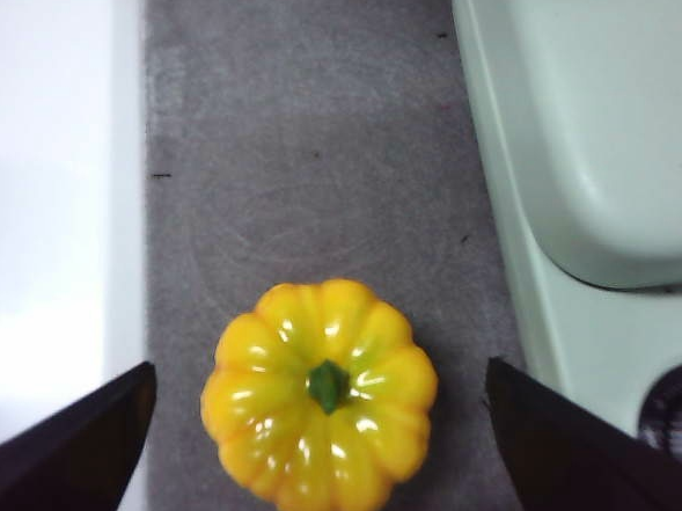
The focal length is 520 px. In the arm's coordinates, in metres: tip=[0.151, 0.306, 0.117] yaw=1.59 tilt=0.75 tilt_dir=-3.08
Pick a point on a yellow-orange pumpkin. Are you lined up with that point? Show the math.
Yellow-orange pumpkin: pixel (320, 399)
Going straight down, the gripper lands at: (326, 396)
Gap right in the image: about -0.002 m
Gap up in the image: about -0.001 m
Image right, in the arm's axes = (cos(yaw), sin(yaw)) = (cos(1.59), sin(1.59)) = (-0.019, 1.000)
Image up, in the arm's axes = (-sin(yaw), cos(yaw)) = (-1.000, -0.019)
Move = gap right * image right + gap up * image up = -0.002 * (-0.019, 1.000) + (-0.001) * (-1.000, -0.019) = (0.001, -0.002) m
Goal = tip + move = (0.151, 0.306) + (0.001, -0.002) = (0.152, 0.304) m
Length of the move = sqrt(0.001^2 + (-0.002)^2) = 0.002 m
Lined up (within 0.02 m)? 0.002 < 0.02, so yes
